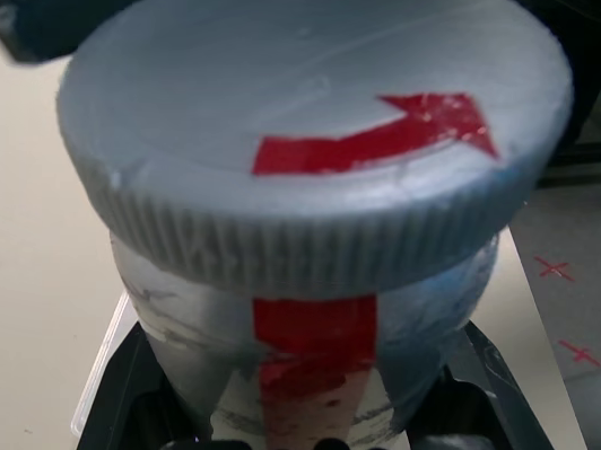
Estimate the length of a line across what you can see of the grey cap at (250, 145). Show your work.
Physical size: about 5.6 cm
Opposite edges: (67, 145), (554, 145)
Size in pixels = 554 - 67 = 487 px
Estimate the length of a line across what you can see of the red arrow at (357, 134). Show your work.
Physical size: about 2.4 cm
Opposite edges: (262, 144), (484, 123)
Size in pixels = sqrt((484 - 262)^2 + (144 - 123)^2) = 223 px
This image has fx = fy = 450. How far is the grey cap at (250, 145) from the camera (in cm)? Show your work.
Depth = focal length * physical size / size in pixels = 450 * 5.6 / 487 = 5.2 cm
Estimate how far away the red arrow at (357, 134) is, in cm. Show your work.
Depth = focal length * physical size / size in pixels = 450 * 2.4 / 223 = 4.8 cm
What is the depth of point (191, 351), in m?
0.066
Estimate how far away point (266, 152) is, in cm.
4.7
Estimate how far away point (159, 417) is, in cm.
8.4
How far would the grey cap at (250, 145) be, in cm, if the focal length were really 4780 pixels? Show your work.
Depth = focal length * physical size / size in pixels = 4780 * 5.6 / 487 = 55.0 cm
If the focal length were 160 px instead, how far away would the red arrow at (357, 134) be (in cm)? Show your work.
Depth = focal length * physical size / size in pixels = 160 * 2.4 / 223 = 1.7 cm
